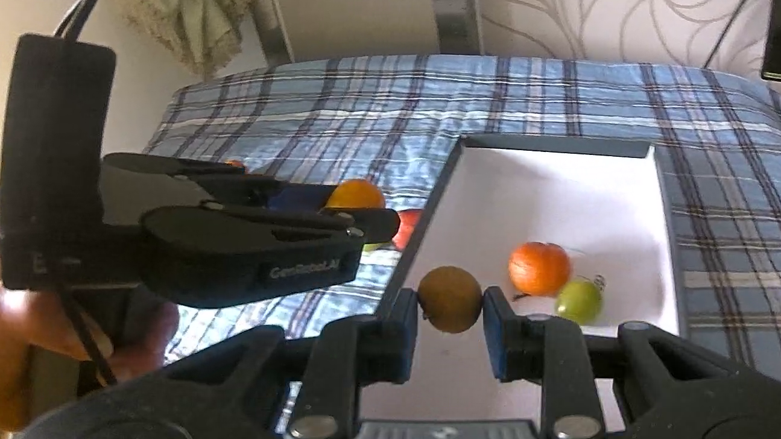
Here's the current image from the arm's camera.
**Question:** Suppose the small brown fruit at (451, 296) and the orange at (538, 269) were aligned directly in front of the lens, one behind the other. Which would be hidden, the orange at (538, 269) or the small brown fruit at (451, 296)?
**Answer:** the orange

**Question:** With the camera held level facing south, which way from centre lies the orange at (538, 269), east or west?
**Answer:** west

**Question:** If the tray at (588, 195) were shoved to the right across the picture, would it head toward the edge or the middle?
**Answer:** the edge

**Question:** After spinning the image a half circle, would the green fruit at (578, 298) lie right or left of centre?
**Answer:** left

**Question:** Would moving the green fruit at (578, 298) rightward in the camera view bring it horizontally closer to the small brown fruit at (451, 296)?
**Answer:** no

